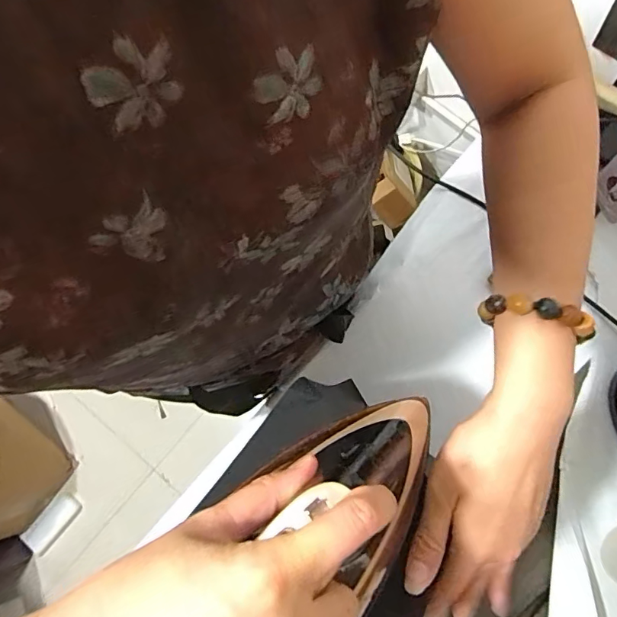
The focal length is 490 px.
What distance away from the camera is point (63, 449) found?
4.742 feet

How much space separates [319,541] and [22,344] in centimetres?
14.2

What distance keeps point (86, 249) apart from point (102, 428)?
4.532ft

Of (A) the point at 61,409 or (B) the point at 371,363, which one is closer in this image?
(B) the point at 371,363

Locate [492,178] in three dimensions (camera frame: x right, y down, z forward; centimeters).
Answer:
(13.0, -9.1, 32.4)

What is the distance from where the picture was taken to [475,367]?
0.626m

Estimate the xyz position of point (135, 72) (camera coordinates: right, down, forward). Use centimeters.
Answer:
(-5.7, -8.1, 17.7)

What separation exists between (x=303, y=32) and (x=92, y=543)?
1483 mm

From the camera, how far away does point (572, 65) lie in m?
0.273

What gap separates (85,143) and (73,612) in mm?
159

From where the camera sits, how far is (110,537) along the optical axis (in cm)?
137.8

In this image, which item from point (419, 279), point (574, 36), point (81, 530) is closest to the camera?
point (574, 36)

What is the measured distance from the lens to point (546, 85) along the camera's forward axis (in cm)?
28.2

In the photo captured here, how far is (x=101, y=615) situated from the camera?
7.04 inches

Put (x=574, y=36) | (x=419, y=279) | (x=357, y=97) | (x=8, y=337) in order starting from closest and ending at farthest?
(x=8, y=337), (x=357, y=97), (x=574, y=36), (x=419, y=279)

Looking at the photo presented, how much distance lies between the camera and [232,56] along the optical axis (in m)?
0.196

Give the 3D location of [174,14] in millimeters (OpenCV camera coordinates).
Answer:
(-44, -101, 177)

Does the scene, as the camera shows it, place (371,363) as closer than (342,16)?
No

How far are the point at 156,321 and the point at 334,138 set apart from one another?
12.5 centimetres

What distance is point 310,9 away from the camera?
0.206 m

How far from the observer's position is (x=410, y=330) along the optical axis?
2.228 feet

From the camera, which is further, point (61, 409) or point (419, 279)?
point (61, 409)

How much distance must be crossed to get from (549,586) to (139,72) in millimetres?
681
